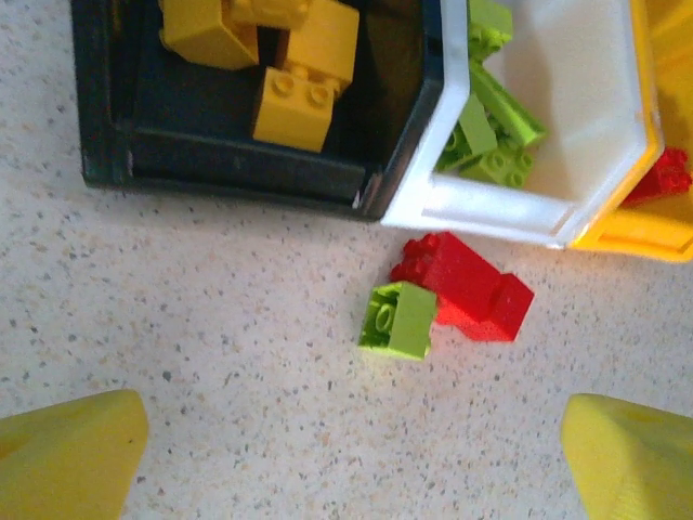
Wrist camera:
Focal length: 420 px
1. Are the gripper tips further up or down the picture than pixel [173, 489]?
up
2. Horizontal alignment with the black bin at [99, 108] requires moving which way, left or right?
left
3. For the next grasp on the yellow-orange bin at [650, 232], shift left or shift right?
right
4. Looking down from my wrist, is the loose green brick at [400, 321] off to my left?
no
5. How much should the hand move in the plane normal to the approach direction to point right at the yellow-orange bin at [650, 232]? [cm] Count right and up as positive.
18.5, -3.0
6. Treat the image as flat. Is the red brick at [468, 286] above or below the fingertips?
above
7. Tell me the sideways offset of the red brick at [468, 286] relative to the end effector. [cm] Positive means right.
5.6
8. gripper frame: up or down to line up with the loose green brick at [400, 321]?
down
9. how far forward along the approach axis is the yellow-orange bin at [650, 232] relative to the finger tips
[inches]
6.9
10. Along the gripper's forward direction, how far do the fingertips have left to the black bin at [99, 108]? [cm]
7.1
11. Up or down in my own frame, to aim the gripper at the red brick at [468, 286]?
down
